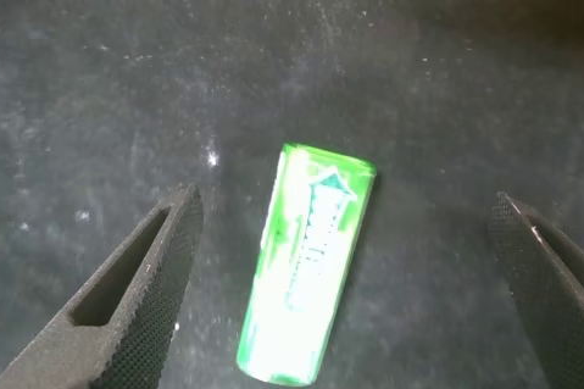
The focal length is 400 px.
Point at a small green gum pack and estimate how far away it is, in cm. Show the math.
Location: (307, 268)
Edge pixels: (278, 385), (330, 151)
Size in the image = sqrt((330 - 278)^2 + (385 - 151)^2) = 240 px
True size: about 8.4 cm
Distance from the camera = focal length * true size / size in the image = 400 * 8.4 / 240 = 14.0 cm
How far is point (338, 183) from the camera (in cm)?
12.3
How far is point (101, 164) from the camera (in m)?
0.139
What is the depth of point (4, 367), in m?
0.161
